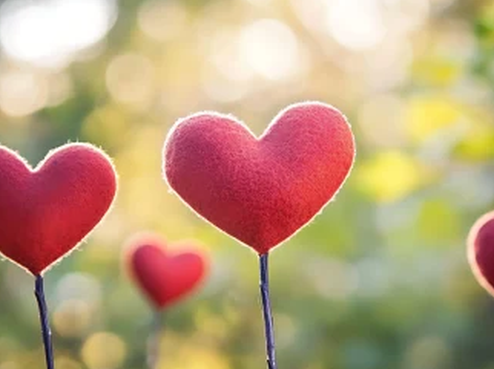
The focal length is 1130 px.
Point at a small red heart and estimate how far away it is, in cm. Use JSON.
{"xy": [260, 170], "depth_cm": 36.4}
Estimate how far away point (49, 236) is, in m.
0.370
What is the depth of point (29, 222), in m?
0.369
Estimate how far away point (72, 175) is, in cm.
37.5
